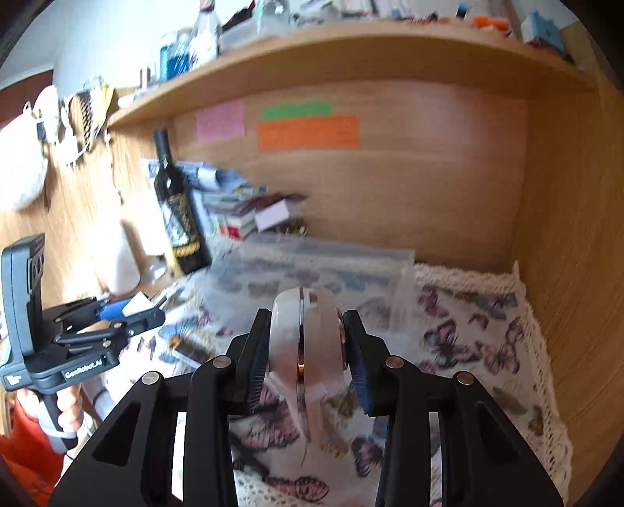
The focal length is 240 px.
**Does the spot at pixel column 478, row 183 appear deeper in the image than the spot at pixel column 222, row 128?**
No.

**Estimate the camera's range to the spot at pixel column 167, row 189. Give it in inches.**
14.1

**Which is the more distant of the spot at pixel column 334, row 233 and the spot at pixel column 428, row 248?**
spot at pixel column 334, row 233

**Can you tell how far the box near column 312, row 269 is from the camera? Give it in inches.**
16.6

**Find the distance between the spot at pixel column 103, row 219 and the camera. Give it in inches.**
14.7

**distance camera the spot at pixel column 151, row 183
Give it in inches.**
18.2

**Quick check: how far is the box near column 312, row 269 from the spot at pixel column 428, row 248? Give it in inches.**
8.9

